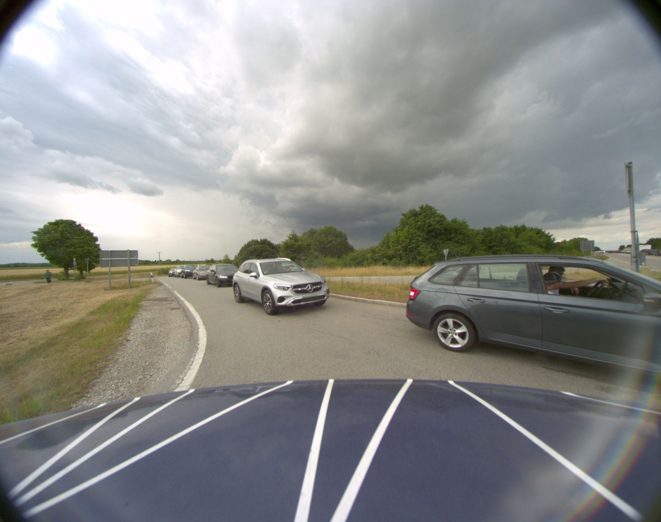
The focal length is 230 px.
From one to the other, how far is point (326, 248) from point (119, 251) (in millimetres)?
27627

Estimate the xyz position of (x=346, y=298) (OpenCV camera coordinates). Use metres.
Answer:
(0.56, 1.28, 8.57)

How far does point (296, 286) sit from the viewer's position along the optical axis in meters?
6.36

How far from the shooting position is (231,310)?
808 centimetres

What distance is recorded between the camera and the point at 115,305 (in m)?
10.0

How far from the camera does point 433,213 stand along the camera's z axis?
1432 inches

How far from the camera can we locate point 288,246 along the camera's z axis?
35.5m

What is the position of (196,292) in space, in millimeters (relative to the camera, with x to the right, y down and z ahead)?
(-7879, 1690, 13525)

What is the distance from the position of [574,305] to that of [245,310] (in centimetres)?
819

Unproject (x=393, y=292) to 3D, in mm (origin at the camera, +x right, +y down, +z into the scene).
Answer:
(2371, 1129, 8960)

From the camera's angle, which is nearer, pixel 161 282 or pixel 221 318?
pixel 221 318

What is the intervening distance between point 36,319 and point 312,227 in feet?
140

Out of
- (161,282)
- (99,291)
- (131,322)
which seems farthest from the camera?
(161,282)

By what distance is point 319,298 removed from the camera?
659 centimetres

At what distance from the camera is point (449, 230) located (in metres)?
35.1

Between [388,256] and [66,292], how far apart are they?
32.0 metres

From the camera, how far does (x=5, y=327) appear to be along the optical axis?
7.23 metres

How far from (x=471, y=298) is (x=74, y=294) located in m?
23.0

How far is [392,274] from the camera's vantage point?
23.5 meters

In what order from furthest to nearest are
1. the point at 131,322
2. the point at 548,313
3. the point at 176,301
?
the point at 176,301 → the point at 131,322 → the point at 548,313

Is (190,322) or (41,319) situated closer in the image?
(190,322)

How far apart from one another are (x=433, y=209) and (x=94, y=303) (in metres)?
38.6

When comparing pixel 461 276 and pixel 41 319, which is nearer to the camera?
pixel 461 276
